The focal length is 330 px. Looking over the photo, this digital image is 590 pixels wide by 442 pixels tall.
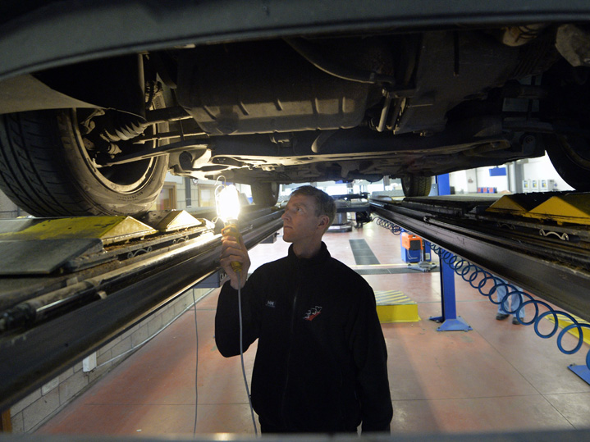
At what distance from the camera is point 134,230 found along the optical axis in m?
1.29

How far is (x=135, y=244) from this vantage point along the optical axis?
1.23m

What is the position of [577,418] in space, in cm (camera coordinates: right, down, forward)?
(224, 157, 266)

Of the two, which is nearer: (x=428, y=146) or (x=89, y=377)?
(x=428, y=146)

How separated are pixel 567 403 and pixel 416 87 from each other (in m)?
3.22

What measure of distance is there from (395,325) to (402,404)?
1547 millimetres

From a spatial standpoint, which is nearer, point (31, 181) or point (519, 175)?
point (31, 181)

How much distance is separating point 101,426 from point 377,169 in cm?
326

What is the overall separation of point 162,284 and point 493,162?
2.56m

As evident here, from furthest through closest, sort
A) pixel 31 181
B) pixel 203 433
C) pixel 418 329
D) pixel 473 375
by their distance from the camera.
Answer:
pixel 418 329, pixel 473 375, pixel 203 433, pixel 31 181

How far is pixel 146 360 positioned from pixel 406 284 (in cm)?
428

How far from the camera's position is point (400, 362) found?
3.52m

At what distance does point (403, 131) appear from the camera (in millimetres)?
1557

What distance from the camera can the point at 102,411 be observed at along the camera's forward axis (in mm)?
2983

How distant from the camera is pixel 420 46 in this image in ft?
3.26

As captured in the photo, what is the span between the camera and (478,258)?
146 centimetres

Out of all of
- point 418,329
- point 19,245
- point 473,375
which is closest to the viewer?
point 19,245

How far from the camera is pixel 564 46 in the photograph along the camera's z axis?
0.80 m

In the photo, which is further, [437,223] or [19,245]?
[437,223]

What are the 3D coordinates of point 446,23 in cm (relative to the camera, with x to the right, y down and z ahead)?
(27, -36, 60)

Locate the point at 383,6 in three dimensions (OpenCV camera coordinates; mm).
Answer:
(157, -380, 589)

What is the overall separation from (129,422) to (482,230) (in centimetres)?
310

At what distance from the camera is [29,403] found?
9.13ft
